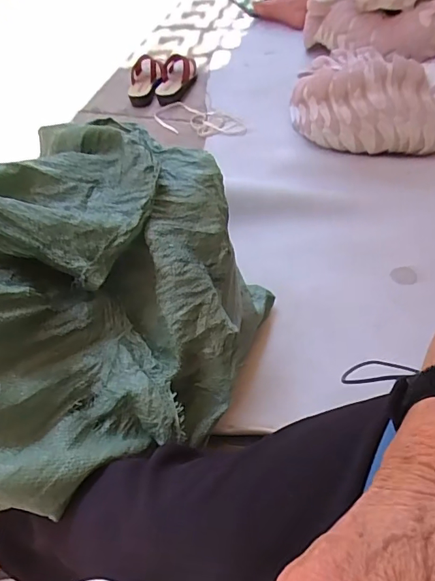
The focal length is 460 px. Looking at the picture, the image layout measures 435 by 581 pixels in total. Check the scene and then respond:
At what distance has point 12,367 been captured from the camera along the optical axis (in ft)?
1.457

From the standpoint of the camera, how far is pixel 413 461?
18.5 cm

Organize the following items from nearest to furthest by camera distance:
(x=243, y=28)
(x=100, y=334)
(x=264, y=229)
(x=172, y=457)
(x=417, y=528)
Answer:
(x=417, y=528)
(x=172, y=457)
(x=100, y=334)
(x=264, y=229)
(x=243, y=28)

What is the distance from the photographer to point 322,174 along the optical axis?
1.124 meters

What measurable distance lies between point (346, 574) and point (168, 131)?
134.8 centimetres

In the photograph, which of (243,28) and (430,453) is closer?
(430,453)

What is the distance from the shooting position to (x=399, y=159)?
1.133 meters

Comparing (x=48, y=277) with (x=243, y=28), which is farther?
(x=243, y=28)

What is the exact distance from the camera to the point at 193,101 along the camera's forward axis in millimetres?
1497

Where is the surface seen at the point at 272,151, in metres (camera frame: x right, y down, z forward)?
(0.140, -0.348, 1.184)

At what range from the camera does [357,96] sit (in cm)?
108.3

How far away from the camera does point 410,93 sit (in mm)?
1039

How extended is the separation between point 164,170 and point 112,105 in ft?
3.132

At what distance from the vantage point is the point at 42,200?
548 mm

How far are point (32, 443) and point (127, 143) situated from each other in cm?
36.6

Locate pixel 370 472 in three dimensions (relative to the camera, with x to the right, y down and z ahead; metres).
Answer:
(0.101, 0.121, 0.295)

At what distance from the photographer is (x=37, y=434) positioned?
43.6cm

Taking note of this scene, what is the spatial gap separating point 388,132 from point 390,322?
0.493m

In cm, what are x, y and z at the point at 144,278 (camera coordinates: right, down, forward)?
(-9.4, -1.4, 59.6)

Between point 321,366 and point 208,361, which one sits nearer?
point 208,361

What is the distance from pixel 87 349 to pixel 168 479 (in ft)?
0.765

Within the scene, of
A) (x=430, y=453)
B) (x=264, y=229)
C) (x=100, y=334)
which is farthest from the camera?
(x=264, y=229)

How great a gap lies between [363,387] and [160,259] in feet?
1.592
